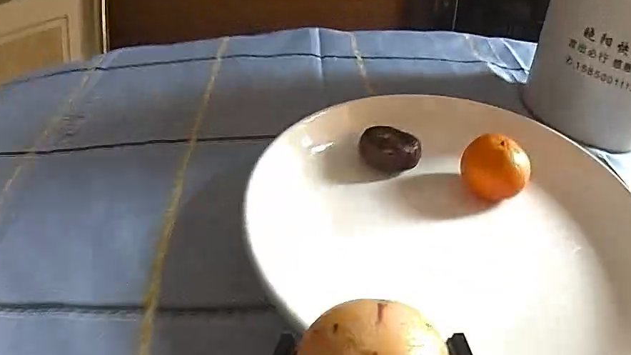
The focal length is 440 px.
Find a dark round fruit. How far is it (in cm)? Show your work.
Position in the image: (389, 149)
Opposite edges: (359, 137), (416, 163)
Size in the image = √((416 − 359)² + (163 − 137)²) = 63 px
Physical size ≈ 4.3 cm
Depth = focal length × physical size / size in the image = 440 × 4.3 / 63 = 30.0 cm
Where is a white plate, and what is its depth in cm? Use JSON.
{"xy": [470, 283], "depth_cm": 24.0}
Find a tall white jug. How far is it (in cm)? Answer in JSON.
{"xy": [613, 10], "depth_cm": 30.8}
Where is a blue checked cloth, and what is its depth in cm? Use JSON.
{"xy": [56, 233], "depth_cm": 23.8}
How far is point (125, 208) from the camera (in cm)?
26.2
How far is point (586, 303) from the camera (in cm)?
23.5
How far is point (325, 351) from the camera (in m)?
0.102
